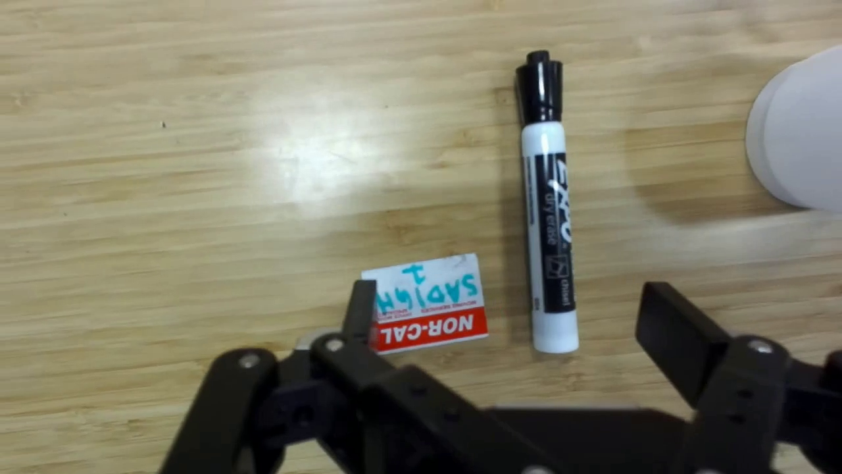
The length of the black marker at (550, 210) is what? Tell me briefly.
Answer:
The overall length of the black marker at (550, 210) works out to 4.7 inches.
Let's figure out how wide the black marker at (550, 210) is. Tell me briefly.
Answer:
A gripper closing on the black marker at (550, 210) needs an opening of about 0.7 inches.
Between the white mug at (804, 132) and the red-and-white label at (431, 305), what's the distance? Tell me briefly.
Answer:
Going straight from the white mug at (804, 132) to the red-and-white label at (431, 305) covers 6.1 inches.
